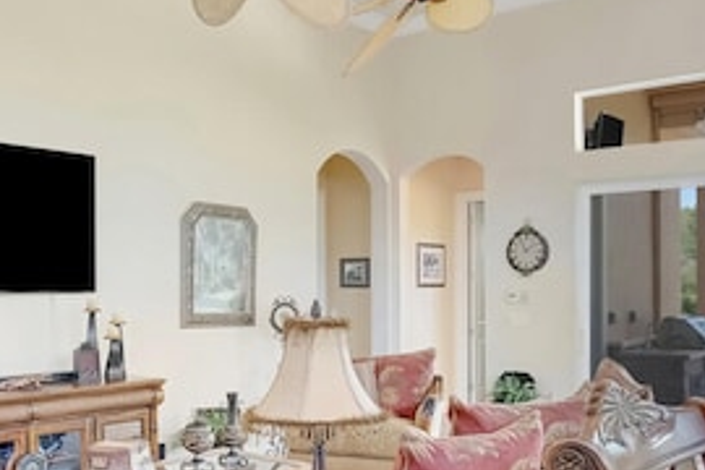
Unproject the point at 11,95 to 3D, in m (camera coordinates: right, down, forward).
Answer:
(-2.05, -0.83, 4.68)

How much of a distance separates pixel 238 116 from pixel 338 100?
128cm

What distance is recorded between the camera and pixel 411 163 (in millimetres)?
7711

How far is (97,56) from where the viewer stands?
204 inches

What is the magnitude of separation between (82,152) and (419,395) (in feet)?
9.11

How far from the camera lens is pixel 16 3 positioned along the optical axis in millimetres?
4725

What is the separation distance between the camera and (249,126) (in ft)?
20.7

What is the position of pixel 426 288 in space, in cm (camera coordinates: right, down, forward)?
(73, 55, 812)

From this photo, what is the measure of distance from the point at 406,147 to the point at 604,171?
6.25 ft

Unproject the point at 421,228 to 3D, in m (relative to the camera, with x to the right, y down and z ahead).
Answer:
(0.67, -0.05, 8.09)

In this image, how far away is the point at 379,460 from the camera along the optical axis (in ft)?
15.3

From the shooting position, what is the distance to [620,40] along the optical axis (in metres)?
6.62

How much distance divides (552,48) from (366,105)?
5.54 feet

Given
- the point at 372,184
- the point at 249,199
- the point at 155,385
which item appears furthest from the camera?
the point at 372,184

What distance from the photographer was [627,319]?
659cm

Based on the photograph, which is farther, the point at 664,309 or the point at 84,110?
the point at 664,309

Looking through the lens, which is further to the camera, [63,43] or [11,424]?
[63,43]

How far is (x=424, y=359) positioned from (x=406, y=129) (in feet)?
9.20

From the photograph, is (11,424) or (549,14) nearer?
(11,424)

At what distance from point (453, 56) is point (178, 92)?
112 inches

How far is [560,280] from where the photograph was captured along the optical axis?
6782mm

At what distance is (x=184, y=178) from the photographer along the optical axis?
18.8ft

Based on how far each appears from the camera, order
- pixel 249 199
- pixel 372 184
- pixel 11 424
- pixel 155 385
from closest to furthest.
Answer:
pixel 11 424, pixel 155 385, pixel 249 199, pixel 372 184
